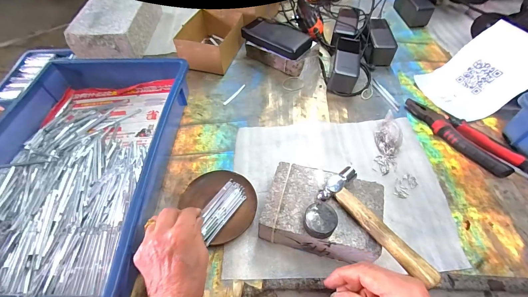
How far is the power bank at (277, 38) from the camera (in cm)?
59.2
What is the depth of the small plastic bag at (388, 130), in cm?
45.9
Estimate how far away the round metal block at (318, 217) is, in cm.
30.5
